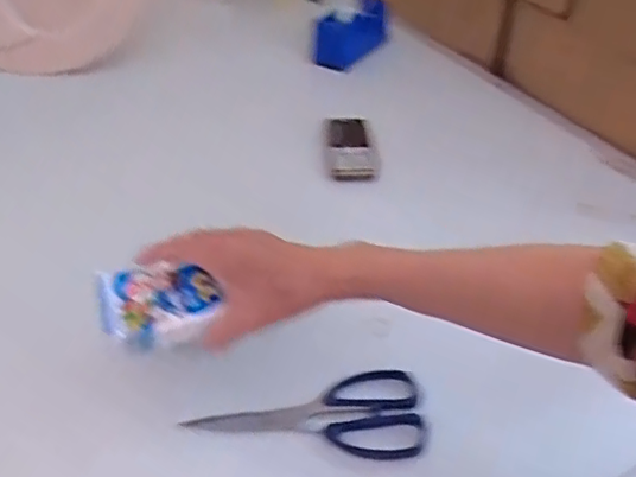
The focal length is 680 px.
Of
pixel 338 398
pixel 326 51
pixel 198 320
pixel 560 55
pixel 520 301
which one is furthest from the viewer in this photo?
pixel 326 51

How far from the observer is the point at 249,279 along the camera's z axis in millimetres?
482

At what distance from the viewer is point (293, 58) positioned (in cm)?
114.6

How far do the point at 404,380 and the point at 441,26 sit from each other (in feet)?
3.218

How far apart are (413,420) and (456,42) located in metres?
1.041

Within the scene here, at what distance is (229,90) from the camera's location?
116.8cm

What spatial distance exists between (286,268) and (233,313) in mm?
53

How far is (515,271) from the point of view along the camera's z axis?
43.4cm

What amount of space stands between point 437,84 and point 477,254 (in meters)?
0.712

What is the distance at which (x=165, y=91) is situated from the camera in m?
1.151

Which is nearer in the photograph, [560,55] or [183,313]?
[183,313]

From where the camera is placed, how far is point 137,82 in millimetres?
1130

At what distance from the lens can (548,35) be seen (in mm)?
986

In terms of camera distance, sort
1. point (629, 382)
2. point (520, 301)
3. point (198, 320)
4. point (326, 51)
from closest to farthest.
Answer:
point (629, 382), point (520, 301), point (198, 320), point (326, 51)

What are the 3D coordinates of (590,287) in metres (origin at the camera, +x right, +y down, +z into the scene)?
(0.166, 0.030, 0.407)

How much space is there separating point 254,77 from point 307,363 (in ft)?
2.125

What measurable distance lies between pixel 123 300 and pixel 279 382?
0.702 ft

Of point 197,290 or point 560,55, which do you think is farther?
point 560,55

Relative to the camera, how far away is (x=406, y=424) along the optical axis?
1.747 ft

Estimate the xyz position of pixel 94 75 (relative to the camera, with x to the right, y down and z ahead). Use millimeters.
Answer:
(-357, -261, 1100)

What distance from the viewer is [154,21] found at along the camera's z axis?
3.634ft

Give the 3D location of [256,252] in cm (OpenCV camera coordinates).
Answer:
(-4.3, 1.0, 48.0)

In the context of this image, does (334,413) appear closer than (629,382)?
No
